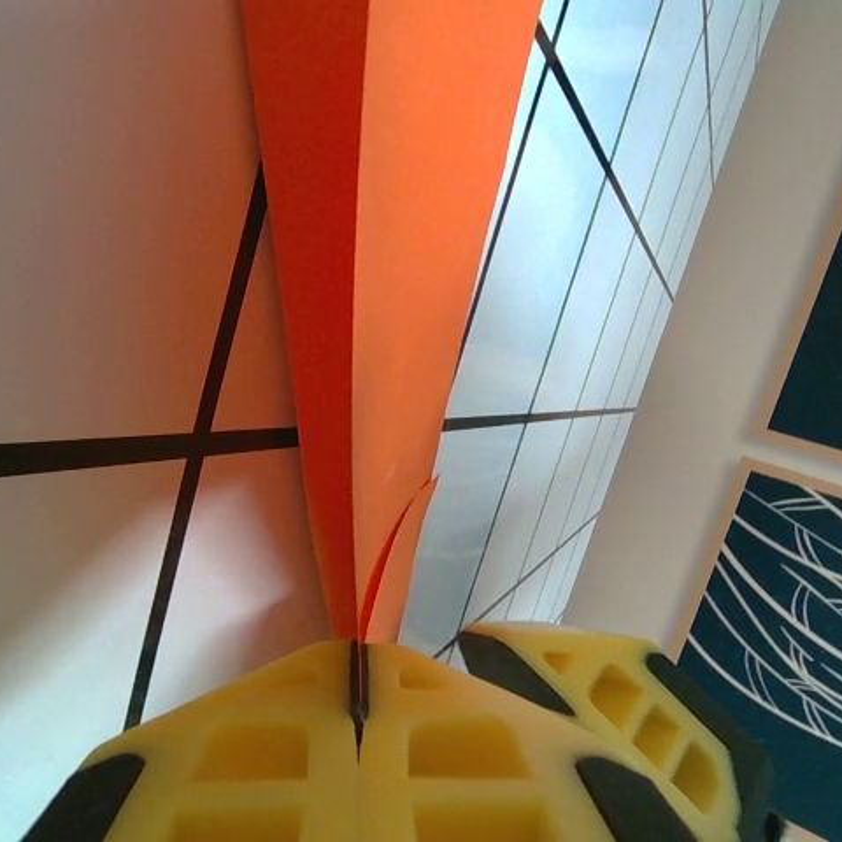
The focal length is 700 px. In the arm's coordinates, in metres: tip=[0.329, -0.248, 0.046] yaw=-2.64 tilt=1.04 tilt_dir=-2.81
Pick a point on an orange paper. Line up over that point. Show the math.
Orange paper: pixel (385, 97)
Where the gripper would land: (163, 576)
Offset right in the picture ≈ 0.048 m
Offset up in the picture ≈ 0.063 m
Picture right, in the arm's axes = (cos(yaw), sin(yaw)) = (cos(-2.64), sin(-2.64)) = (-0.877, -0.481)
Picture up, in the arm's axes = (-sin(yaw), cos(yaw)) = (0.481, -0.877)
Move = offset right * picture right + offset up * picture up = 0.048 * (-0.877, -0.481) + 0.063 * (0.481, -0.877) = (-0.012, -0.078) m
Goal = tip + move = (0.329, -0.248) + (-0.012, -0.078) = (0.317, -0.326) m
Length of the move = sqrt((-0.012)^2 + (-0.078)^2) = 0.079 m
Lined up already (within 0.02 m)? 0.079 >= 0.02, so no
